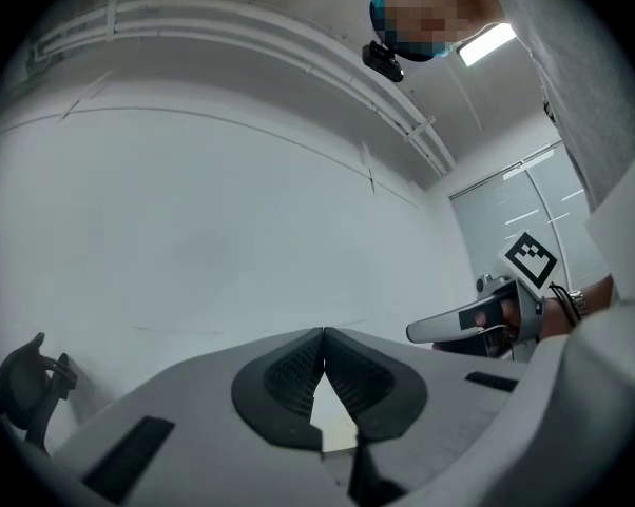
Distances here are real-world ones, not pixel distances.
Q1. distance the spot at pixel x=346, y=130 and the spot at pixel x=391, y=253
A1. 131.5 cm

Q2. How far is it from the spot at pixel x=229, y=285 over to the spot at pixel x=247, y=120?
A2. 94.0 cm

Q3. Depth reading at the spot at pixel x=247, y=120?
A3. 74.3 cm

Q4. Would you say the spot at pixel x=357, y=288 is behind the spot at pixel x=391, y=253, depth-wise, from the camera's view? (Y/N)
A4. N

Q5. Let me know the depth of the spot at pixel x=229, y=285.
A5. 51.8 cm

